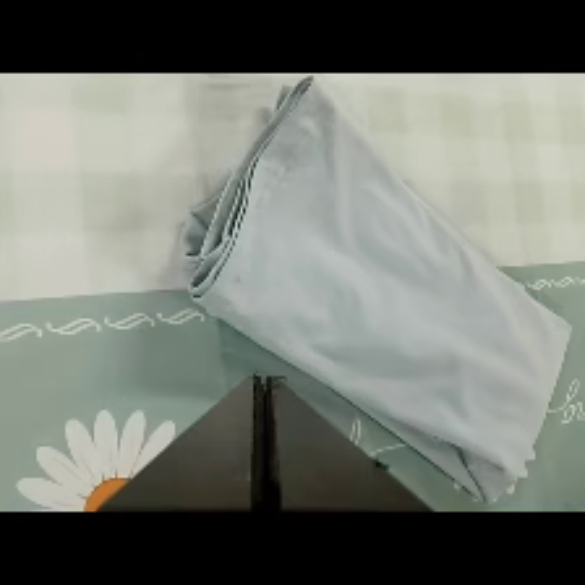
<question>Does the surface at (539, 241) lie farther from the camera than the surface at (30, 278)?</question>
<answer>Yes</answer>
<question>Where along the depth axis is the surface at (155, 424), counting from the camera? No need to be exact.</question>
<answer>0.40 m</answer>
<question>the surface at (280, 340) vs the surface at (544, 351), which is further away</question>
<answer>The surface at (544, 351)</answer>
<question>Quick one: depth of the surface at (447, 304)? No need to be exact.</question>
<answer>0.52 m</answer>
<question>Let me know the depth of the surface at (262, 210). No need to be exact.</question>
<answer>0.45 m</answer>
<question>Estimate the distance that separates the surface at (30, 278) and the surface at (447, 304). No need to be exact.</question>
<answer>0.33 m</answer>
